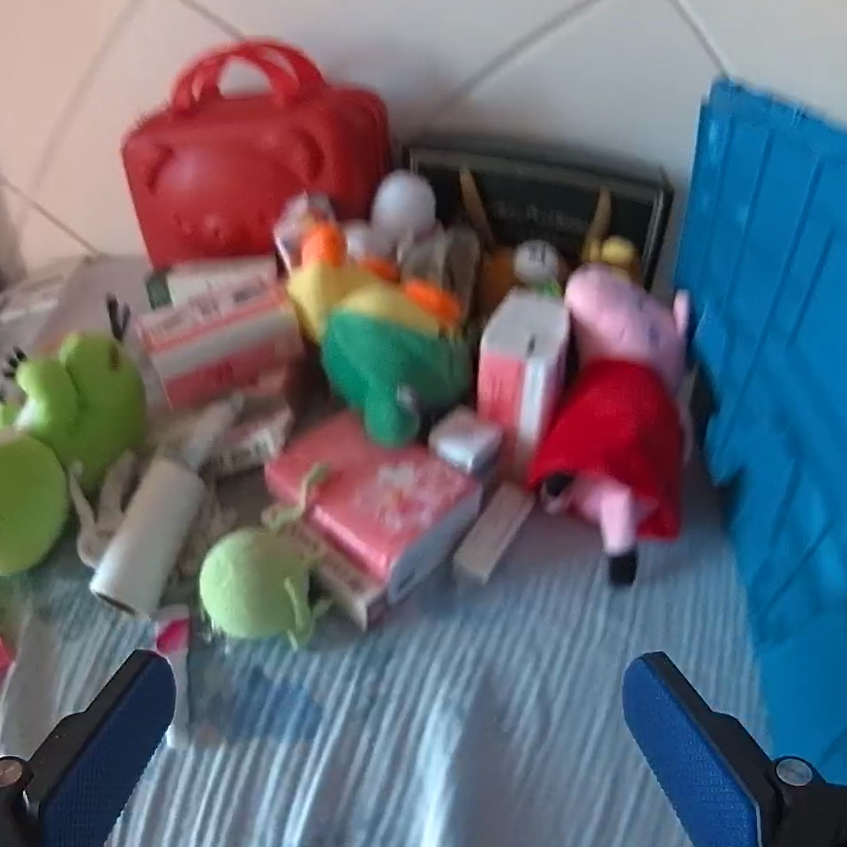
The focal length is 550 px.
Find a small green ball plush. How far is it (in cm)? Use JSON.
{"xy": [254, 586], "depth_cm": 29.1}
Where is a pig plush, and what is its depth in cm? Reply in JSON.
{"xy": [621, 407], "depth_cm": 31.6}
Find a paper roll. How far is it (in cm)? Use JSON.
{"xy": [148, 539], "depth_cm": 31.2}
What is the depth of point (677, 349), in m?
0.350
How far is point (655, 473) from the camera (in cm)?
30.9
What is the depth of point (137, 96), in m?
0.518
